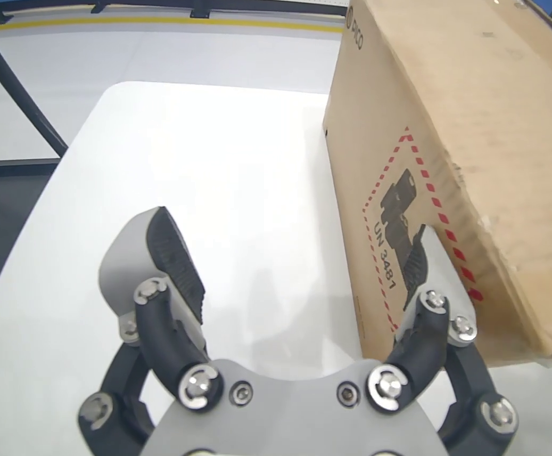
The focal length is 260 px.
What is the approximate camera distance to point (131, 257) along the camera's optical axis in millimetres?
86

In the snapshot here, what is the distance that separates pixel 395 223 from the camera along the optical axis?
0.147 metres

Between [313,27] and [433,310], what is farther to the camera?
[313,27]

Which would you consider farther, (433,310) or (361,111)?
(361,111)

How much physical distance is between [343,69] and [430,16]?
0.090 metres

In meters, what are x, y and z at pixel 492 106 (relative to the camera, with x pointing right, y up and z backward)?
(0.107, 0.060, -0.111)

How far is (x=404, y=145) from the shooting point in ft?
0.433

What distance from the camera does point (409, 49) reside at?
139 mm

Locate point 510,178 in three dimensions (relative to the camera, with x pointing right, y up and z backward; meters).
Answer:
(0.095, 0.020, -0.092)

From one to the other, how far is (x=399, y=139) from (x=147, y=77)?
1695mm

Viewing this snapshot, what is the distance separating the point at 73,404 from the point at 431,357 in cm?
24.9

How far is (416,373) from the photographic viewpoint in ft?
0.204

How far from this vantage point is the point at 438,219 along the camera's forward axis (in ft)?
0.348

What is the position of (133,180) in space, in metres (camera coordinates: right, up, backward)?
(-0.160, 0.054, -0.292)

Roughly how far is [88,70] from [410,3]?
1.851 m

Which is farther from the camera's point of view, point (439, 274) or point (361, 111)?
point (361, 111)

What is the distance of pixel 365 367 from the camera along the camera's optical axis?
0.211 ft

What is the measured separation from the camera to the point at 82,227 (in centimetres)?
26.3

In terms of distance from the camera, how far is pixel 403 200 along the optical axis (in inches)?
5.40

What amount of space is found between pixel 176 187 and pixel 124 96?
19.4 cm

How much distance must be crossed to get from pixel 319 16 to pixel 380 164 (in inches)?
96.63

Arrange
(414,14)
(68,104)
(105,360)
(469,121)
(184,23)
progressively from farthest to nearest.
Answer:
(184,23), (68,104), (105,360), (414,14), (469,121)

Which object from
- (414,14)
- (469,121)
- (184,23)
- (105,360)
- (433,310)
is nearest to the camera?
(433,310)
